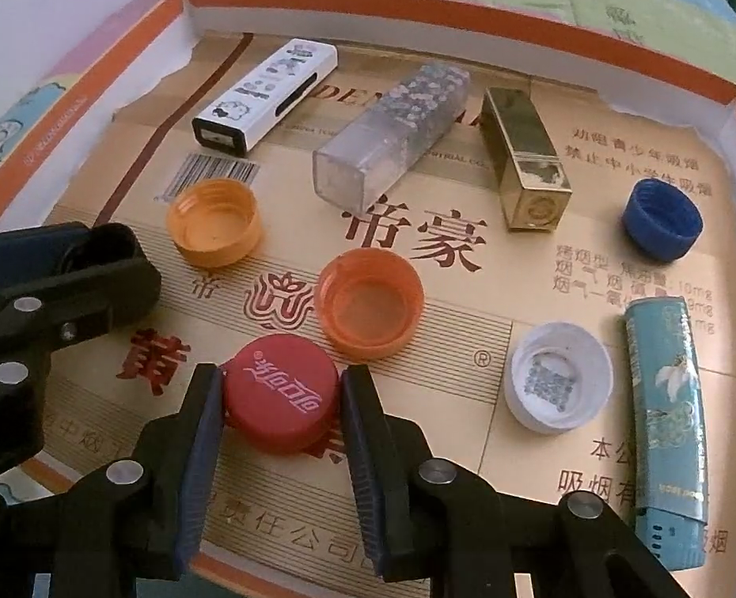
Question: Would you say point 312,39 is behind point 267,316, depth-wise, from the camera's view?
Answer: yes

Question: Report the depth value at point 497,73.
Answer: 20.7 cm

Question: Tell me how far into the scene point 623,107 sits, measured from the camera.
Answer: 19.8 cm

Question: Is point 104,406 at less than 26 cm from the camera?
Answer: yes

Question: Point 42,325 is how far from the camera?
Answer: 9.1 cm

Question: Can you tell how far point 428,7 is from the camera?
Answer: 19.5 cm

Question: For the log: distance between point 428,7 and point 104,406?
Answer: 21.0 cm

